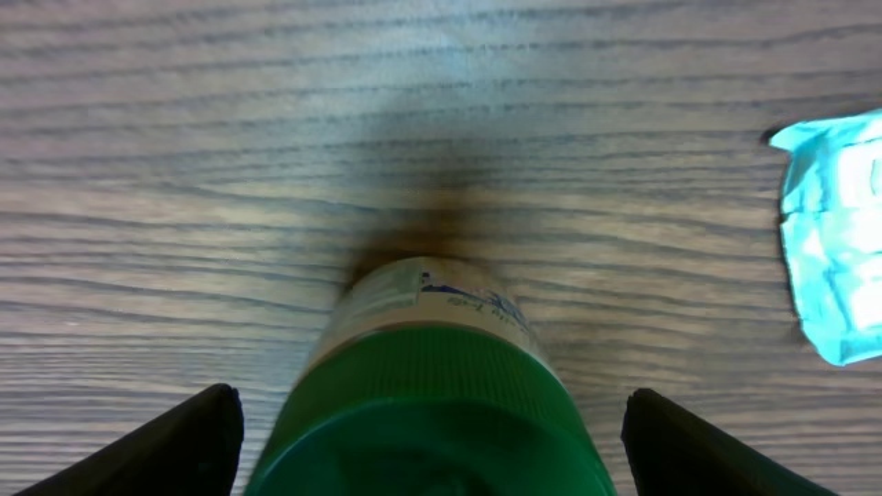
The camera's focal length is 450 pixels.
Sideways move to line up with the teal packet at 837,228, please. 12.1 cm right
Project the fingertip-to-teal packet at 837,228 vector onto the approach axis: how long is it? 5.4 cm
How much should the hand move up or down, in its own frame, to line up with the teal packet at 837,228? 2.0 cm up
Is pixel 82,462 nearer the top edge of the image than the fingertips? no
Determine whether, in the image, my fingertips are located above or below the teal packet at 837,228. below
